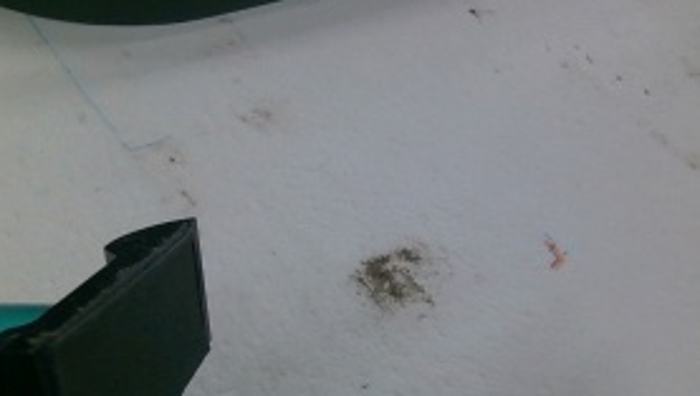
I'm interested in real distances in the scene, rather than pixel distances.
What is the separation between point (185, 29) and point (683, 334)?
20.5 centimetres

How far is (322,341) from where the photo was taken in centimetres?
14.4

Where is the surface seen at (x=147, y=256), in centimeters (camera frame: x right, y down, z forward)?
(-2.8, 0.8, 7.9)

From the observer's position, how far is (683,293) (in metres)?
0.171

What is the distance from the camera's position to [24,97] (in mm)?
181

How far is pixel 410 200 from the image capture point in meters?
0.179

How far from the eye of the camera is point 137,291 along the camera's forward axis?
7.3 cm

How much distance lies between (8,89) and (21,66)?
1.1cm

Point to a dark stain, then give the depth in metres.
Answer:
[392,276], 0.160 metres

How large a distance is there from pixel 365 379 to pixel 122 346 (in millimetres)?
81

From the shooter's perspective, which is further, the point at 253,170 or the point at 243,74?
the point at 243,74

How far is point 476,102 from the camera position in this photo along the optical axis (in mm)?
217

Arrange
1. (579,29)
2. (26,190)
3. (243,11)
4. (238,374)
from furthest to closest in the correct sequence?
(579,29), (243,11), (26,190), (238,374)

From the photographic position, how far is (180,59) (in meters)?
0.204

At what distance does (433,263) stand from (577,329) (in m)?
0.047

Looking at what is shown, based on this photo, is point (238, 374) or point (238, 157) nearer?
point (238, 374)

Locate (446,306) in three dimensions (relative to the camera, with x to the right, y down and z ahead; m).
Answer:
(0.028, 0.031, 0.156)

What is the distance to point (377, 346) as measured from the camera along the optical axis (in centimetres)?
14.5
